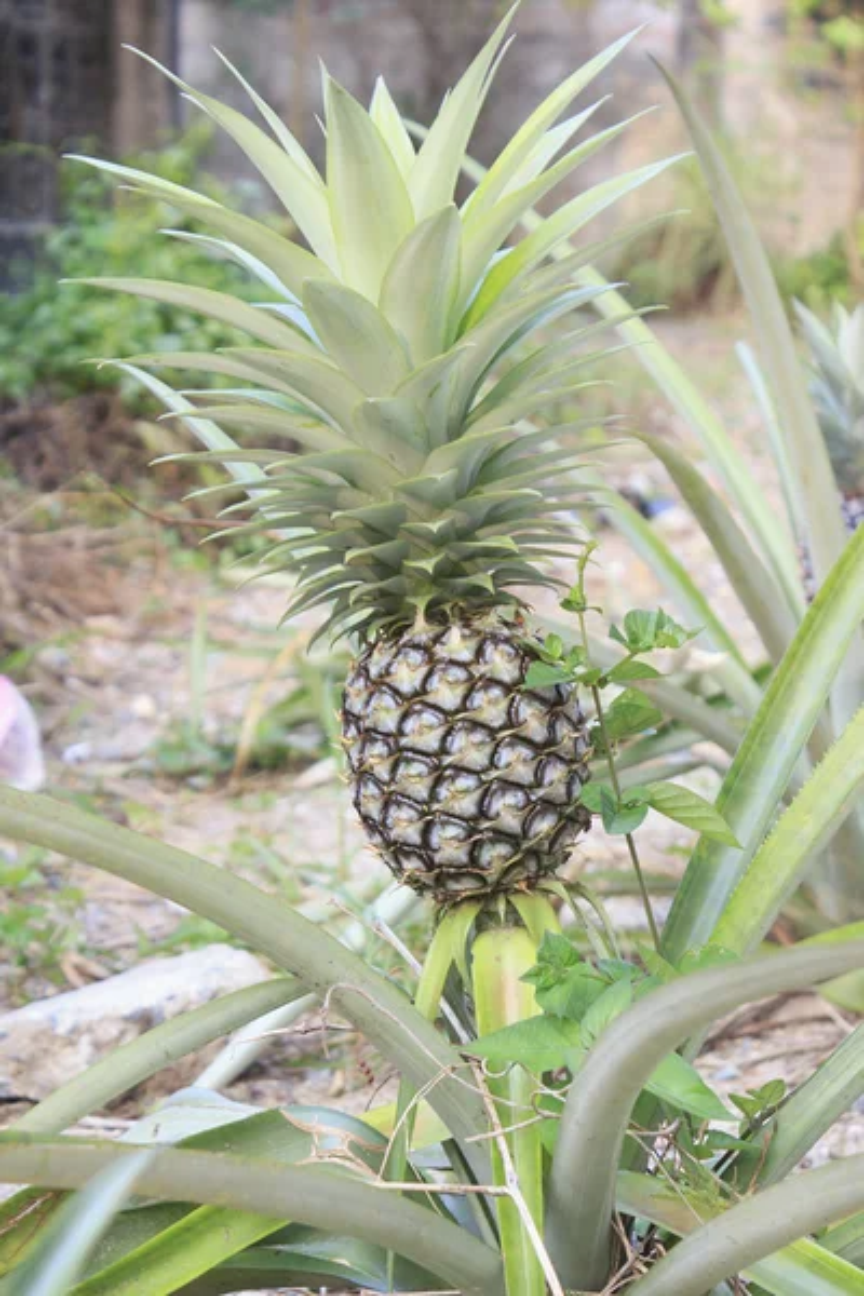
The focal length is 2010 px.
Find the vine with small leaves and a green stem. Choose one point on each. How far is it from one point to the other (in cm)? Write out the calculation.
Vine with small leaves: at (625, 720), depth: about 83.0 cm
Green stem: at (616, 789), depth: about 80.7 cm
Gap across the image: about 2.7 cm
Depth gap = 83.0 - 80.7 = 2.3 cm
Total distance = sqrt(gap across the image^2 + depth gap^2) = sqrt(2.7^2 + 2.3^2) = 3.5 cm
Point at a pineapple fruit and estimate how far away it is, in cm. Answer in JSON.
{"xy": [417, 448], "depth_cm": 82.0}
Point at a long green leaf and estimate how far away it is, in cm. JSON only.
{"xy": [687, 413], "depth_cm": 117.8}
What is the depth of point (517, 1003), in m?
0.801
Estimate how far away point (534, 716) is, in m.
0.819
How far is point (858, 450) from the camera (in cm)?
122.6
